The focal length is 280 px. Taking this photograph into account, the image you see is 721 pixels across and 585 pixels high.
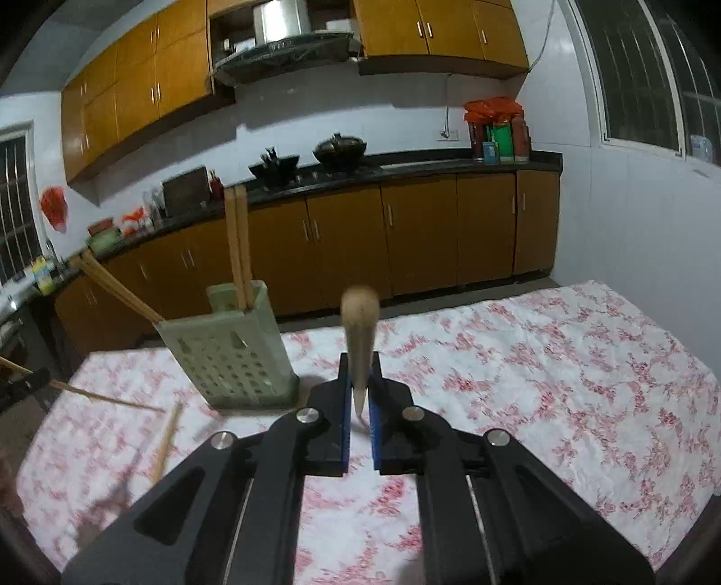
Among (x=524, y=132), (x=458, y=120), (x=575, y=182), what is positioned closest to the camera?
(x=575, y=182)

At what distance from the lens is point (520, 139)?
1449 mm

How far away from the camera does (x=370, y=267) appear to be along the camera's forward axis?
4.975 feet

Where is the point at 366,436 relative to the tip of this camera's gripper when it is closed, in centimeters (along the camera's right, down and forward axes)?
(0.7, 11.3, 13.3)

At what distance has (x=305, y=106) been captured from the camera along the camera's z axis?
154.4 centimetres

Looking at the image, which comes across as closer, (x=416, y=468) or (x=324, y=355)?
(x=416, y=468)

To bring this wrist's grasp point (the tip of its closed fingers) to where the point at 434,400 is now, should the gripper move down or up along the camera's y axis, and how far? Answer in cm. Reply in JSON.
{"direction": "down", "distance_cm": 8.5}

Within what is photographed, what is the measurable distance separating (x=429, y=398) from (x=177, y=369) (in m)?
0.404

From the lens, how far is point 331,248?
1445 mm

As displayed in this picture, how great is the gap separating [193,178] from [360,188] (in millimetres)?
1311

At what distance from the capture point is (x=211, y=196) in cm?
172.0

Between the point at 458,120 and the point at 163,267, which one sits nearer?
the point at 163,267

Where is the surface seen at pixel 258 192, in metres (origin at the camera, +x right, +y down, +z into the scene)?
(-0.592, -0.600, 1.489)

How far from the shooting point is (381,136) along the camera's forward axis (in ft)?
5.501

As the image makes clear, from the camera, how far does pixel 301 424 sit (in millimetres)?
73

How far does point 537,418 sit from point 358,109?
194.4 cm

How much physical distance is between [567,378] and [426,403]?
0.621 ft

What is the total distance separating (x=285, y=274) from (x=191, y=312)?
72.6 centimetres

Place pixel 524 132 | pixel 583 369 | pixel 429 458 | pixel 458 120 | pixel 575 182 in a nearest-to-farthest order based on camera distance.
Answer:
1. pixel 429 458
2. pixel 583 369
3. pixel 575 182
4. pixel 524 132
5. pixel 458 120

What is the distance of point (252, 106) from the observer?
1.502 meters

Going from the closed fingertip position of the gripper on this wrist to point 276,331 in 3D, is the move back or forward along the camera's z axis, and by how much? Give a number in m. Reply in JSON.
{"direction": "forward", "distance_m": 0.169}

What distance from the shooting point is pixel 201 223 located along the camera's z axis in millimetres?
1317

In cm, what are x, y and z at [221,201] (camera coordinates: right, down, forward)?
(-89.4, -60.0, 158.1)

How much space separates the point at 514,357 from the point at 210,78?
1.904 metres

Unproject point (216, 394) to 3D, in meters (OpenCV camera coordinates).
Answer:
(-0.179, 0.128, 0.300)

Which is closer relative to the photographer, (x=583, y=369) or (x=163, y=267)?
(x=583, y=369)

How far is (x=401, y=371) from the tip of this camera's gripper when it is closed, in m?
0.229
